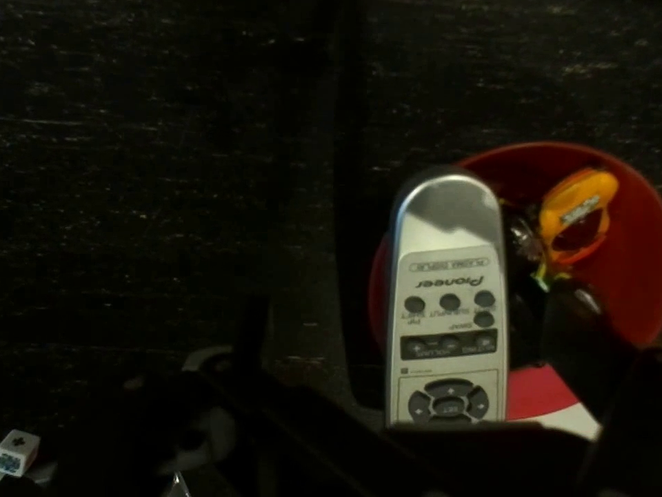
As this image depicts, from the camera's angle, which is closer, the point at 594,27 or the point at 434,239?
the point at 434,239

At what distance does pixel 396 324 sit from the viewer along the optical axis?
0.181 metres

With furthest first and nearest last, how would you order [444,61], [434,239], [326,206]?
[326,206]
[444,61]
[434,239]

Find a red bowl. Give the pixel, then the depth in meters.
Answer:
(643, 235), 0.202 meters

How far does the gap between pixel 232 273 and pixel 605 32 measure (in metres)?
0.193

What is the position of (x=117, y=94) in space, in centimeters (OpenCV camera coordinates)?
(-9.3, -6.7, 21.8)

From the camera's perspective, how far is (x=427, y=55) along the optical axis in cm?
21.4

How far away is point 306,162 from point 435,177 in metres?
0.080

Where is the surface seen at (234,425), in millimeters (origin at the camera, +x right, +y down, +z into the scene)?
(-21, 38, 108)

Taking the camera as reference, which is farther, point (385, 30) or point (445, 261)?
point (385, 30)

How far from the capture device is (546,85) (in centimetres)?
21.8

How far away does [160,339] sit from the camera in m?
0.260

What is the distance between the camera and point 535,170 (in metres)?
0.196

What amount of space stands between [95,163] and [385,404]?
166mm

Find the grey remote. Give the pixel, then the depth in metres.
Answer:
[449,311], 0.179 metres

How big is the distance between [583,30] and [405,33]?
0.237 feet

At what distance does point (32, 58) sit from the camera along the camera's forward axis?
21.3cm

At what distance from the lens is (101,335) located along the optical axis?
25.9 cm

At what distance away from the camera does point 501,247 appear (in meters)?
0.172
